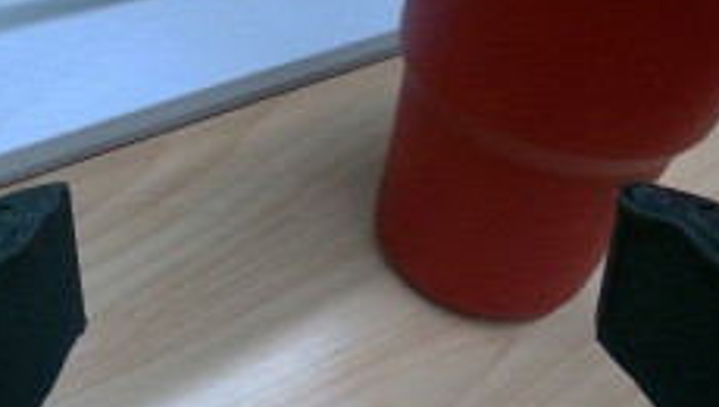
Give the depth of the cup at 601,64 relative to the camera. I need it in mm.

151

Give the depth of the point at 386,308 relative to the camera. I need it in mm.

214

Give the depth of the point at 157,139 relative to the camera. I need it in mm.

252

Give the depth of the point at 389,70 relative to the camera. I need it in mm.

314

Give the depth of the point at 186,252 relative to the camera. I need it in mm.

216

Give the depth of the point at 586,211 relative to the camera. I need it in mm.

185

Please report the distance between the lens and the point at 482,355. I need it in mm.

207

